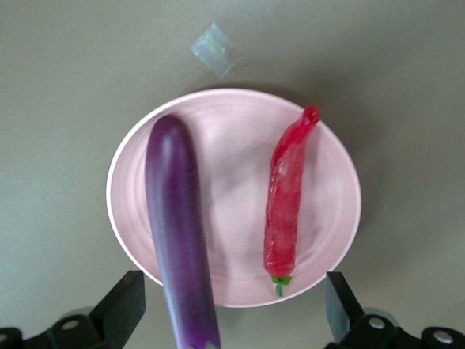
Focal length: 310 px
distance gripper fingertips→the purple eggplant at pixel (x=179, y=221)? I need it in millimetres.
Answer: 71 mm
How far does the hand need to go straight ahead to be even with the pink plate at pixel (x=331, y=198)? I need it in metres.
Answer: 0.085 m
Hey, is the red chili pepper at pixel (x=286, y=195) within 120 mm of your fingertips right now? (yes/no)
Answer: Yes
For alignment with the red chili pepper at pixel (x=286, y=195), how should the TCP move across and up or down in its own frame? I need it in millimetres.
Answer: Right by 34 mm, then up by 32 mm
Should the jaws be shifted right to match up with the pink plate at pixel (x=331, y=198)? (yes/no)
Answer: Yes
